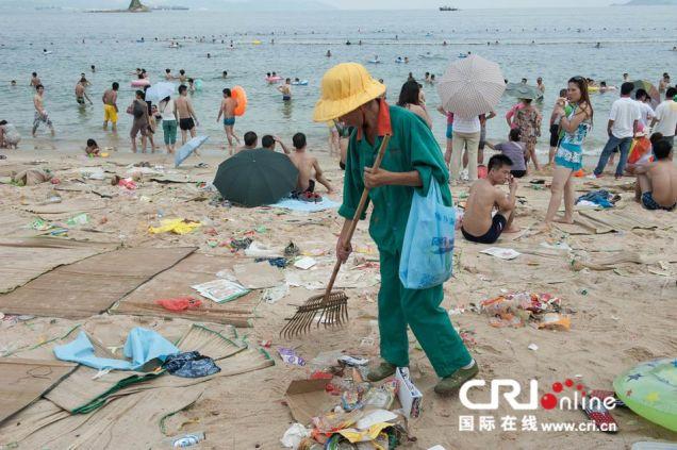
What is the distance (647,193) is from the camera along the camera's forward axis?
25.2 ft

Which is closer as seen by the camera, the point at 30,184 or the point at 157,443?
the point at 157,443

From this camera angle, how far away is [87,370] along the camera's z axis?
11.6ft

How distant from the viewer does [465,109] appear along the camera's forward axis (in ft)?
27.7

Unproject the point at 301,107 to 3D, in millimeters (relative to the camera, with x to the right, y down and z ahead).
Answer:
(-1374, -4382, 21000)

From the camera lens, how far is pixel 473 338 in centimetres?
399

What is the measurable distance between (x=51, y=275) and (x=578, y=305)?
461 cm

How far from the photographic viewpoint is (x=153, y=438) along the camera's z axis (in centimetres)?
297

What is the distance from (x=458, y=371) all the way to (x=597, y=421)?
76 cm

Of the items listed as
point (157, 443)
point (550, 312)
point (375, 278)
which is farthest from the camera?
point (375, 278)

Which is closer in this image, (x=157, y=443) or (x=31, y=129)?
(x=157, y=443)

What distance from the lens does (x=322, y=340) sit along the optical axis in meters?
4.09

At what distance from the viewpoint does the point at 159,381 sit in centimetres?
349

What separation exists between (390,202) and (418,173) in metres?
0.29

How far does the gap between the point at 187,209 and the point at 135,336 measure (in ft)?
12.9

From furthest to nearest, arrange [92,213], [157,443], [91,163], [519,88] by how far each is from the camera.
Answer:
[519,88], [91,163], [92,213], [157,443]

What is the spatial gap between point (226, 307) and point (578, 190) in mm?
6446

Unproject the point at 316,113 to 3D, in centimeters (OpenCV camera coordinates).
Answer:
(-11, -58, 293)

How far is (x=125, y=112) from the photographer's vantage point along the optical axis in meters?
20.2

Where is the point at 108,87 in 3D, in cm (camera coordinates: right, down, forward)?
(-1122, -669, 2733)

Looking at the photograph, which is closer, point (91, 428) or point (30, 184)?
point (91, 428)

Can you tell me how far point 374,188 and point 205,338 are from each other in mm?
1777

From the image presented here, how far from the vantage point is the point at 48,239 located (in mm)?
6254
